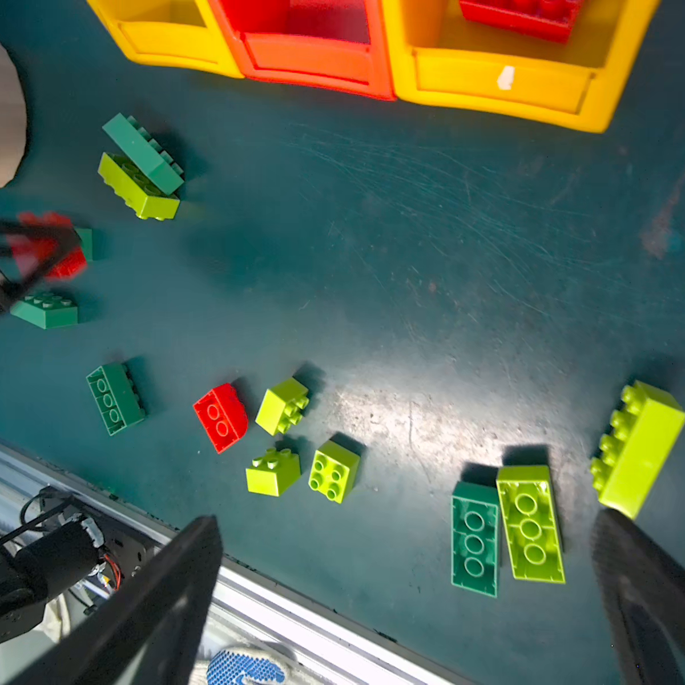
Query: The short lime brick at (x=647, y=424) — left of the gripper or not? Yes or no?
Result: No
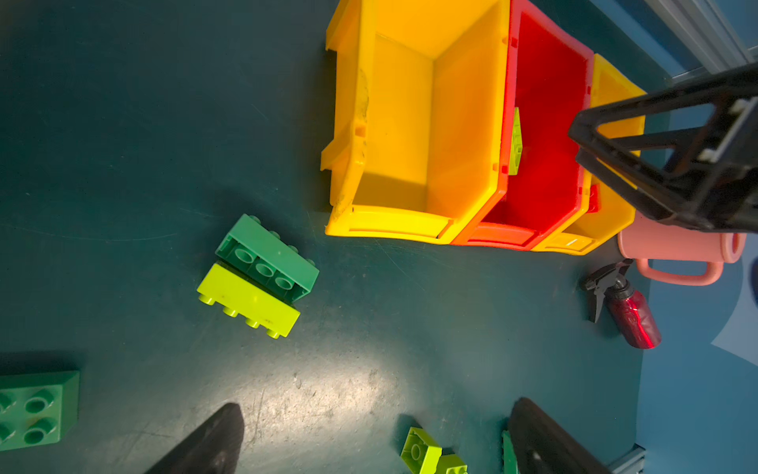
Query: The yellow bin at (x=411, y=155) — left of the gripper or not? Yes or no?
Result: No
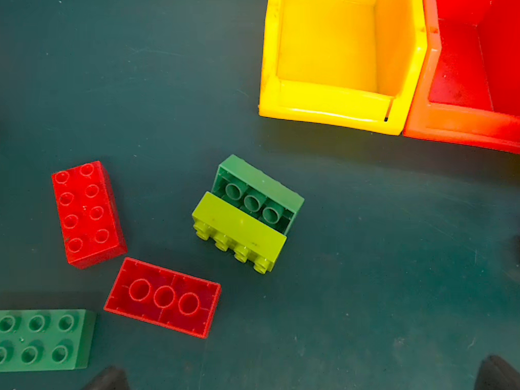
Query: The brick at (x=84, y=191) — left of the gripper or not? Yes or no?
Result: Yes
